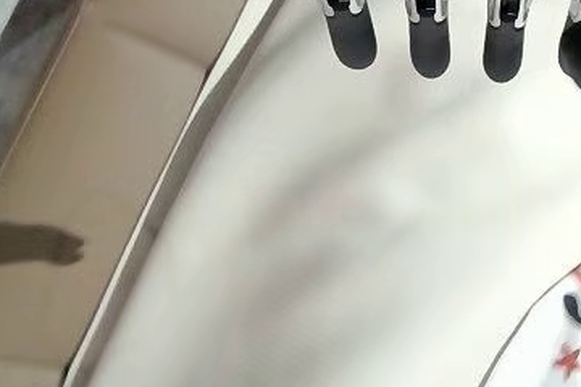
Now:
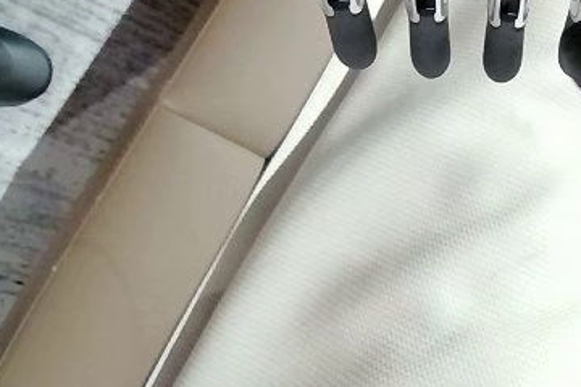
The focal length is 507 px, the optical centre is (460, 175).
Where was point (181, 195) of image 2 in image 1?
[117, 111]
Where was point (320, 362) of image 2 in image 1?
[269, 266]
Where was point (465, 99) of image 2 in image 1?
out of view
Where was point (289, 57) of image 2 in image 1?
out of view
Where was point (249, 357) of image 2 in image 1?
[199, 267]
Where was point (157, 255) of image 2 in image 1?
[98, 173]
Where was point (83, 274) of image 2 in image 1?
[24, 196]
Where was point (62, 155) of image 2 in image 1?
[10, 86]
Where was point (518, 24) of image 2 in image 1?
on the gripper
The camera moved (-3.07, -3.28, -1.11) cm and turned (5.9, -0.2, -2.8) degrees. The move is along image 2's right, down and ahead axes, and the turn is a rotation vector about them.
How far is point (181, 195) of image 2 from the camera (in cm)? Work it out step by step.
Match in image 1: (117, 111)
Lens distortion: small
Corrected for the turn = (117, 111) rotated by (-5.9, 0.2, 2.8) degrees = (125, 147)
Parallax in x = 125 - 181 = -56 px
Pixels from centre = 125 - 460 = -335 px
Depth = (focal length * move right - pixels from centre * move ahead) / parallax = (507 * (-3.07) - (-335) * (-1.11)) / (-56) = (-1556.49 - 371.85) / (-56) = -1928.34 / (-56) = 34.4 cm
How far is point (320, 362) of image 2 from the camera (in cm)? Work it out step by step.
Match in image 1: (269, 266)
Lens distortion: small
Corrected for the turn = (269, 266) rotated by (-5.9, 0.2, 2.8) degrees = (261, 311)
Parallax in x = 261 - 320 = -59 px
Pixels from centre = 261 - 460 = -199 px
Depth = (focal length * move right - pixels from centre * move ahead) / parallax = (507 * (-3.07) - (-199) * (-1.11)) / (-59) = (-1556.49 - 220.89) / (-59) = -1777.38 / (-59) = 30.1 cm
